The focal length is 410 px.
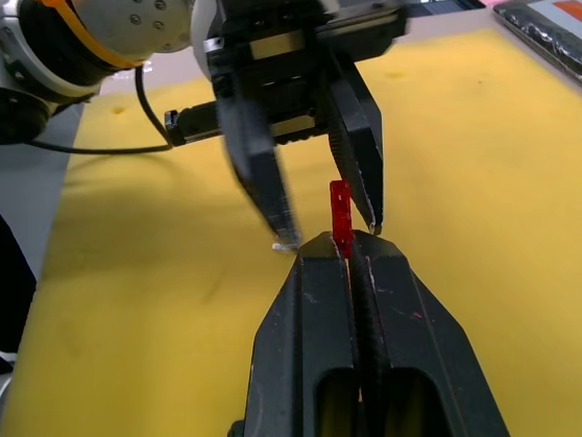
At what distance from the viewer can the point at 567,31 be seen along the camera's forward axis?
491 mm

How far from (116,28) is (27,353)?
19.3 cm

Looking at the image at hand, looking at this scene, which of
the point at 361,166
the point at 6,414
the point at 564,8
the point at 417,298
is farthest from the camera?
the point at 564,8

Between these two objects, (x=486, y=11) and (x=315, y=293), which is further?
(x=486, y=11)

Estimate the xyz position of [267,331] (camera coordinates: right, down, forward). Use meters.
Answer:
(-0.004, 0.019, 0.069)

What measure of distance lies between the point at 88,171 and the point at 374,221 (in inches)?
11.88

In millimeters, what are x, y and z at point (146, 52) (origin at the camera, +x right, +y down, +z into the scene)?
(-87, -100, 248)

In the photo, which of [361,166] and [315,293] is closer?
[315,293]

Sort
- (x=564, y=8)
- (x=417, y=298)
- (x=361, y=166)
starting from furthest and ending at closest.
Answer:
(x=564, y=8) → (x=361, y=166) → (x=417, y=298)

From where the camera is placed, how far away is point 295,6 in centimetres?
15.2

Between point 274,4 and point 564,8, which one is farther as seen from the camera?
point 564,8

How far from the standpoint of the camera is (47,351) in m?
0.24

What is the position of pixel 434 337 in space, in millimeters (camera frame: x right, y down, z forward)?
(22, 18, 63)

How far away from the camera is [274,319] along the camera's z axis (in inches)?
2.78

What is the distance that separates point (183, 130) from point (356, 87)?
9.9 centimetres

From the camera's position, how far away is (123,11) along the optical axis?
222mm

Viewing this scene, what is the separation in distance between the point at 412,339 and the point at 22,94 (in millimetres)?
284

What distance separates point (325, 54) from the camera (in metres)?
0.16

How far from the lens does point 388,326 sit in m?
0.06

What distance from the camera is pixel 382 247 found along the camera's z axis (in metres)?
0.08

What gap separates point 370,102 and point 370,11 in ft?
0.12

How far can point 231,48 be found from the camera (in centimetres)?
15.1

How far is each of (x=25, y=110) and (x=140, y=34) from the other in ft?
0.30
